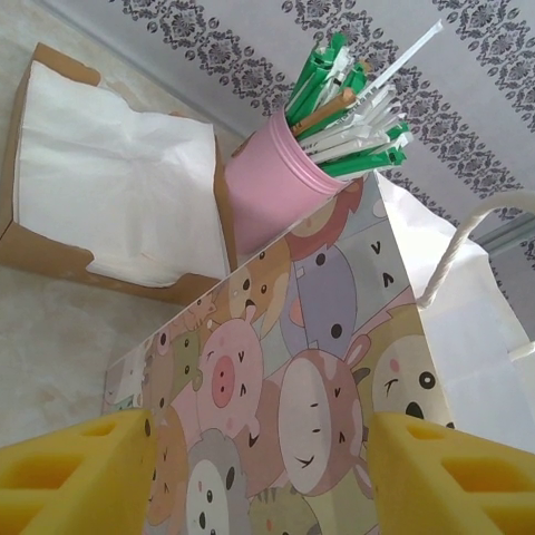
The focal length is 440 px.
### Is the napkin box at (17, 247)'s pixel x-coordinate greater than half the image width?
no

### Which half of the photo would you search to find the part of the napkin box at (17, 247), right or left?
left

